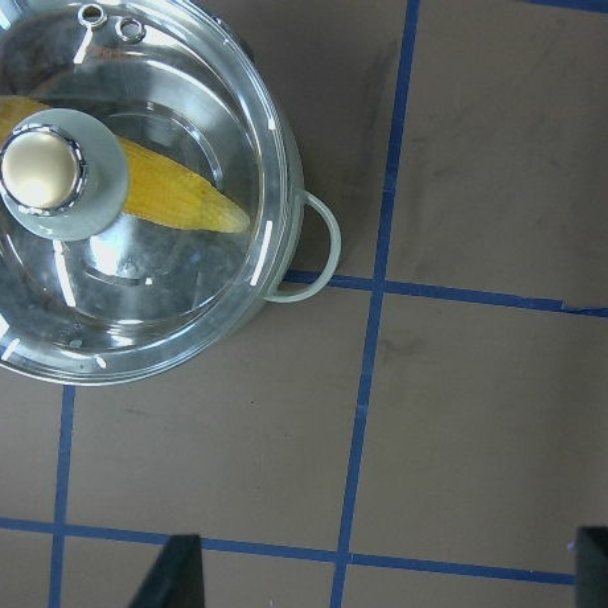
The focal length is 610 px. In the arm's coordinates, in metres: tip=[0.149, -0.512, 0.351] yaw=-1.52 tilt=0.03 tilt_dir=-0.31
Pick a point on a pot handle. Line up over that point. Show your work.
Pot handle: pixel (284, 298)
Spot straight below the gripper: (351, 357)
Offset right in the image ≈ -0.044 m
Offset up in the image ≈ 0.056 m
Image right, in the arm's axes = (cos(yaw), sin(yaw)) = (cos(-1.52), sin(-1.52)) = (0.051, -0.999)
Image up, in the arm's axes = (-sin(yaw), cos(yaw)) = (0.999, 0.051)
Move = offset right * image right + offset up * image up = -0.044 * (0.051, -0.999) + 0.056 * (0.999, 0.051) = (0.054, 0.047) m
Goal = tip + move = (0.149, -0.512) + (0.054, 0.047) = (0.203, -0.465) m
Distance to move = sqrt(0.054^2 + 0.047^2) = 0.072 m
Lined up before the move (within 0.02 m)? 0.072 >= 0.02, so no
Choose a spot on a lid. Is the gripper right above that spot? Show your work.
Lid: pixel (102, 175)
Spot straight below the gripper: (351, 357)
Offset right in the image ≈ -0.133 m
Offset up in the image ≈ 0.124 m
Image right, in the arm's axes = (cos(yaw), sin(yaw)) = (cos(-1.52), sin(-1.52)) = (0.051, -0.999)
Image up, in the arm's axes = (-sin(yaw), cos(yaw)) = (0.999, 0.051)
Move = offset right * image right + offset up * image up = -0.133 * (0.051, -0.999) + 0.124 * (0.999, 0.051) = (0.117, 0.139) m
Goal = tip + move = (0.149, -0.512) + (0.117, 0.139) = (0.266, -0.373) m
Distance to move = sqrt(0.117^2 + 0.139^2) = 0.182 m
Lined up (within 0.02 m)? 0.182 >= 0.02, so no
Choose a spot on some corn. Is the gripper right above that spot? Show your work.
Corn: pixel (172, 197)
Spot straight below the gripper: (351, 357)
Offset right in the image ≈ -0.117 m
Offset up in the image ≈ 0.122 m
Image right, in the arm's axes = (cos(yaw), sin(yaw)) = (cos(-1.52), sin(-1.52)) = (0.051, -0.999)
Image up, in the arm's axes = (-sin(yaw), cos(yaw)) = (0.999, 0.051)
Move = offset right * image right + offset up * image up = -0.117 * (0.051, -0.999) + 0.122 * (0.999, 0.051) = (0.116, 0.123) m
Goal = tip + move = (0.149, -0.512) + (0.116, 0.123) = (0.265, -0.389) m
Distance to move = sqrt(0.116^2 + 0.123^2) = 0.169 m
Lined up (within 0.02 m)? 0.169 >= 0.02, so no
